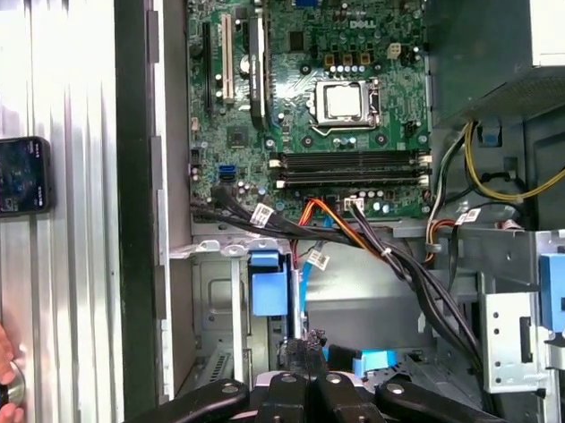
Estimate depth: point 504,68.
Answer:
25.4 centimeters
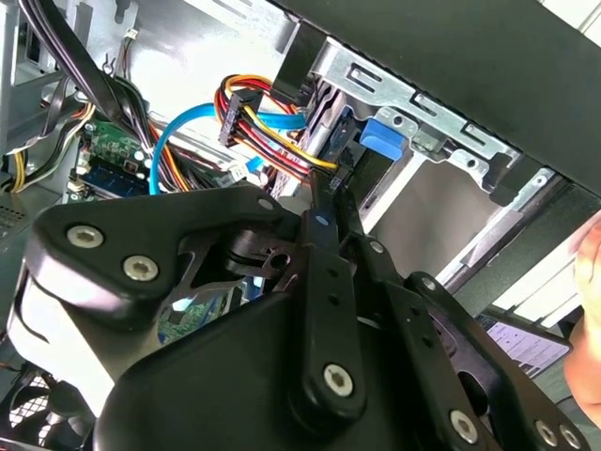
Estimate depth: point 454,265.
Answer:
16.6 centimeters
